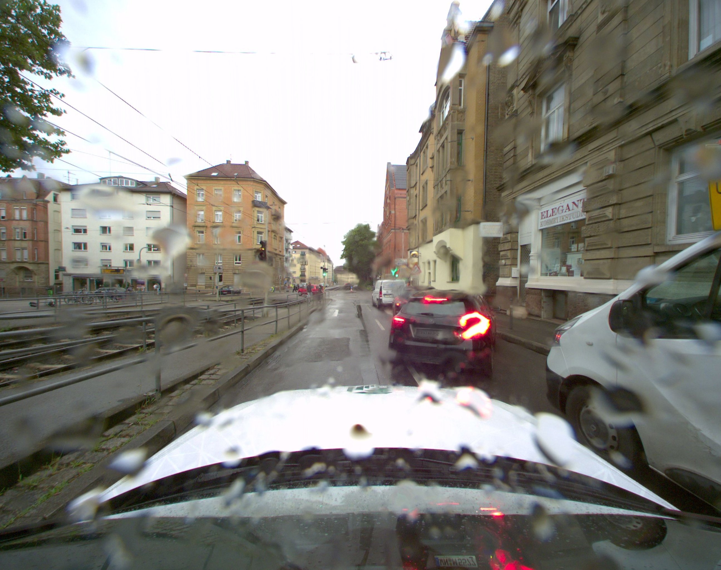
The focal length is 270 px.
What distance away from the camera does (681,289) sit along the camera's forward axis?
5.45 ft

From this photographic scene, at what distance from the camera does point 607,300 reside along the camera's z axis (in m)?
1.91

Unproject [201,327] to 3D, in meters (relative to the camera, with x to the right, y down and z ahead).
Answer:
(-6.71, 1.77, 11.05)

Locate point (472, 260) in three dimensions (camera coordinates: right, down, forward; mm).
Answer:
(5972, -1265, 15091)

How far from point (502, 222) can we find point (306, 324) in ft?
29.9

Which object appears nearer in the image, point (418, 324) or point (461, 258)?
point (418, 324)

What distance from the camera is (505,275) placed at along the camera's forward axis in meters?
11.5

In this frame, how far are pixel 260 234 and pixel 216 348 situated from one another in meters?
45.8

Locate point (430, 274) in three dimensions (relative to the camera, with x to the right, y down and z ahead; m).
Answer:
(5.65, -0.78, 23.34)

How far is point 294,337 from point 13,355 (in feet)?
20.5

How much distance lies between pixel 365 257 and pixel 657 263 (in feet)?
246

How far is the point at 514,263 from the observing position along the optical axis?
11.2m

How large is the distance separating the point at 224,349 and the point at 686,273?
6754 mm

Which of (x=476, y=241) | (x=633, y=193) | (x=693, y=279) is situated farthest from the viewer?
(x=476, y=241)

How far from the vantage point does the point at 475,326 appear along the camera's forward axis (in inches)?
168

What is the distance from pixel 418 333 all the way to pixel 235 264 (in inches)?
1915

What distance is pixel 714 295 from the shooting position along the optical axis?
1549mm

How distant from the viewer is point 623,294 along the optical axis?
1.99m

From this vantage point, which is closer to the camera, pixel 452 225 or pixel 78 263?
pixel 452 225

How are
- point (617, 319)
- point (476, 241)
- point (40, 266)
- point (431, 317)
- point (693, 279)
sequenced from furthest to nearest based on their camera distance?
point (40, 266) → point (476, 241) → point (431, 317) → point (617, 319) → point (693, 279)

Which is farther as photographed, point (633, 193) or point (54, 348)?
point (54, 348)

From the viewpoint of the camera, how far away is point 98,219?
45484 millimetres

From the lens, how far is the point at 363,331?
8719 mm
